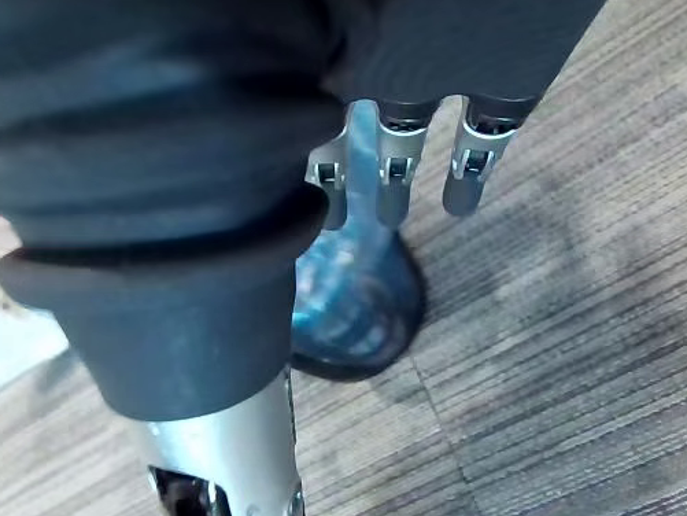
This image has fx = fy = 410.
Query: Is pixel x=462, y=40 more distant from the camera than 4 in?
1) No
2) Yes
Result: 1
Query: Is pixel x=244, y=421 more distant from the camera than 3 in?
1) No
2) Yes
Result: 1
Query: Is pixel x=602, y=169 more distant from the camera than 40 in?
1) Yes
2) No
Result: 2
